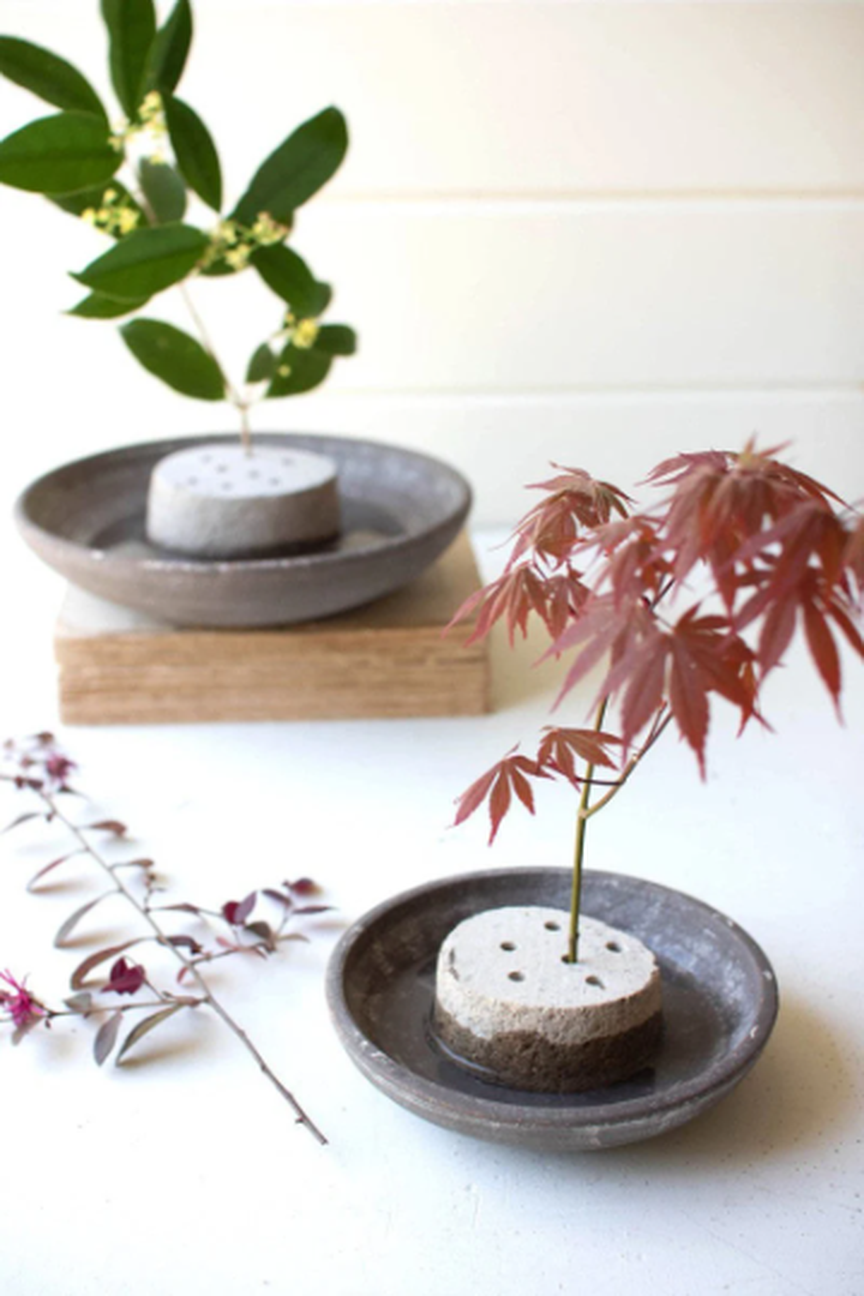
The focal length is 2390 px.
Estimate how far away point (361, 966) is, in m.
0.84
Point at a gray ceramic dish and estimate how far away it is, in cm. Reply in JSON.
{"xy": [265, 586], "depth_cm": 104.8}
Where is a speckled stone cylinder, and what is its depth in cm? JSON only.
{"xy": [546, 1002], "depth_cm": 78.9}
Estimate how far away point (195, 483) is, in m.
1.11
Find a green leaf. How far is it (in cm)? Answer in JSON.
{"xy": [145, 262], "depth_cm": 104.2}
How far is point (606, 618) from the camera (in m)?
0.71
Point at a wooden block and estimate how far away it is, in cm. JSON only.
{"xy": [277, 663], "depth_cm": 108.5}
